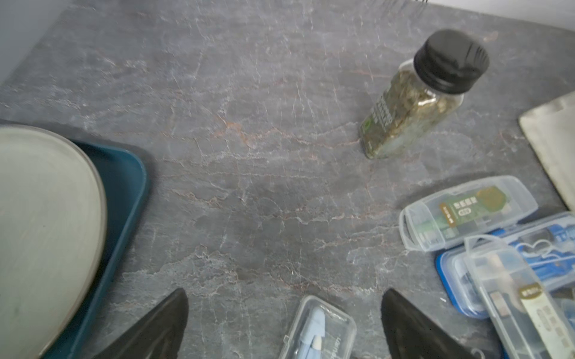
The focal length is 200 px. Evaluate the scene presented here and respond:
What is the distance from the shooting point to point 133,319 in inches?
6.28

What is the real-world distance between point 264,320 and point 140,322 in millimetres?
116

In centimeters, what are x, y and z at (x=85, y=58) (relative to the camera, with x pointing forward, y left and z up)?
(24.3, 24.2, 14.0)

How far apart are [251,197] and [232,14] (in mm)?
257

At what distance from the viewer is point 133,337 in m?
0.065

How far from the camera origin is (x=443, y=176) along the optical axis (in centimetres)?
22.1

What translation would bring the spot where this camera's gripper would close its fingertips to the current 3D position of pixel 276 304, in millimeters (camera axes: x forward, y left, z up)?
(75, 8, -47)

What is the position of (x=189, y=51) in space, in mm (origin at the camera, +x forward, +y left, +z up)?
(258, 124, 157)

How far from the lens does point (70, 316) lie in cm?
13.9

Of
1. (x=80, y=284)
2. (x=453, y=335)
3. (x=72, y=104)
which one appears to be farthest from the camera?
(x=72, y=104)

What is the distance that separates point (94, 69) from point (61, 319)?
0.811 ft

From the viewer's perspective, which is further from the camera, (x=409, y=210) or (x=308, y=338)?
(x=409, y=210)

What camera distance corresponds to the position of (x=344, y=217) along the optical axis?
0.651 ft

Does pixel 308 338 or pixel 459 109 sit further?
pixel 459 109

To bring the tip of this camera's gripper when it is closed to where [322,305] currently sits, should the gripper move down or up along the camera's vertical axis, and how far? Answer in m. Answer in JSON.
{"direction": "down", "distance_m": 0.049}

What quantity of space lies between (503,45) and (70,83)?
58.5 cm

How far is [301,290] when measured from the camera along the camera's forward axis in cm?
17.5

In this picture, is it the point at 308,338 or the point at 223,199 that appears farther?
the point at 223,199

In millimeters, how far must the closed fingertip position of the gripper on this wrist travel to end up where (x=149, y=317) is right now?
55

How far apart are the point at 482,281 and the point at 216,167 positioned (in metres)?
0.251

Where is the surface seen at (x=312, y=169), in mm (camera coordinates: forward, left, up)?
(213, -29, 12)

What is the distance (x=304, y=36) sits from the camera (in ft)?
0.918

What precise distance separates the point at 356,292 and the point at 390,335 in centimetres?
9.6

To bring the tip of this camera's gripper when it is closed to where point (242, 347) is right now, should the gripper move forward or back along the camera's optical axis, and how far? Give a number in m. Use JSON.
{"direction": "forward", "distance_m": 0.063}

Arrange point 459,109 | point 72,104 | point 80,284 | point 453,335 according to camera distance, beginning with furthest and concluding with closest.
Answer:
point 459,109
point 72,104
point 453,335
point 80,284

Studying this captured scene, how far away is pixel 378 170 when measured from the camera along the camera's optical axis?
21.8cm

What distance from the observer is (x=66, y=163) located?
0.174 meters
